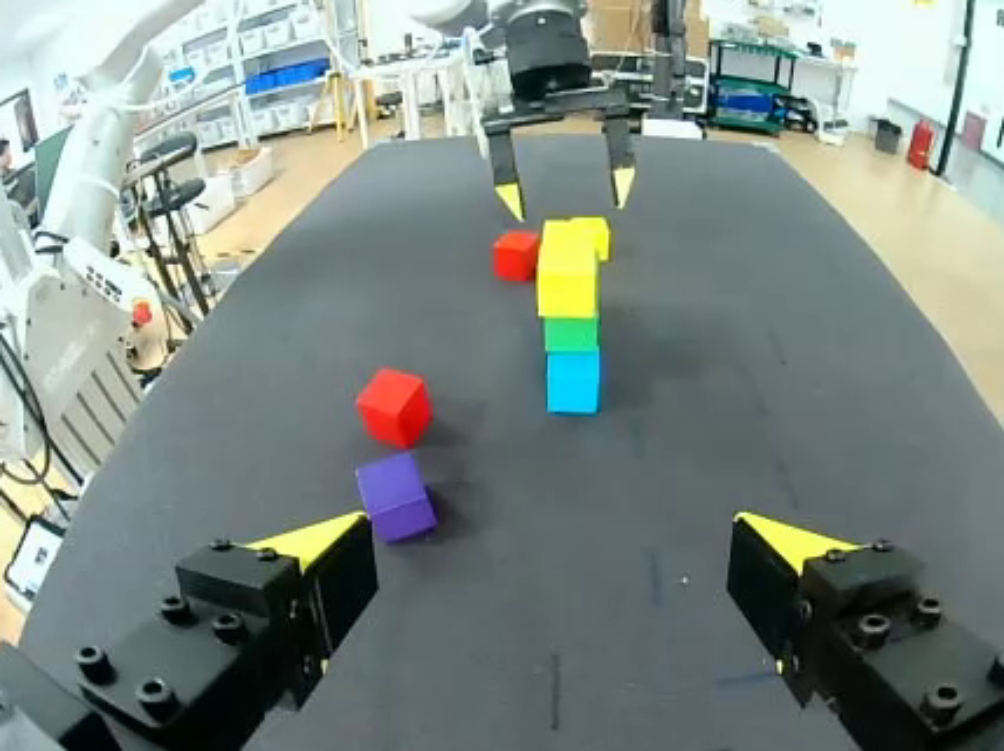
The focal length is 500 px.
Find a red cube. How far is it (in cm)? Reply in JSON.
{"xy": [394, 403], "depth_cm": 25.9}
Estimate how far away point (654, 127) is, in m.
2.345
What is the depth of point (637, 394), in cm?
30.8
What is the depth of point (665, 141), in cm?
72.4
